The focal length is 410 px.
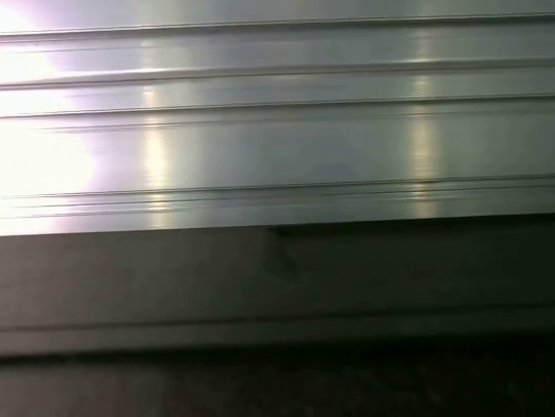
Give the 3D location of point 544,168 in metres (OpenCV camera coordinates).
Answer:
(0.157, -0.023, 0.239)

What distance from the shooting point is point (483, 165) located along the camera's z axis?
236 mm

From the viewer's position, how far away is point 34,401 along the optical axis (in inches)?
7.18

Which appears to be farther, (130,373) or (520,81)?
(520,81)

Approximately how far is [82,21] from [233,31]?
76mm

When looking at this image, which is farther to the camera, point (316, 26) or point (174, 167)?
point (174, 167)

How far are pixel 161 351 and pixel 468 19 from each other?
223 mm

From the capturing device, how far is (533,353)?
0.197 metres

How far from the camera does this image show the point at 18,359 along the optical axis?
0.192 m

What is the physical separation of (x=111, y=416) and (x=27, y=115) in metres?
0.156

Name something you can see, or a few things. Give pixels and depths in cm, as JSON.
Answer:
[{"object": "ribbed metal panel", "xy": [272, 103], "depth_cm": 21.3}]

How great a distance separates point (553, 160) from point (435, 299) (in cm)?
11.0

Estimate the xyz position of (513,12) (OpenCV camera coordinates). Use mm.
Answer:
(118, -98, 201)

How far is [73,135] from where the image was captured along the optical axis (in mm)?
216

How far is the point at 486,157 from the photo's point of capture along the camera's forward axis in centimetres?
23.5

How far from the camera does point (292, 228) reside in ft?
0.813

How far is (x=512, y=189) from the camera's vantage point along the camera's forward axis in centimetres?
24.1
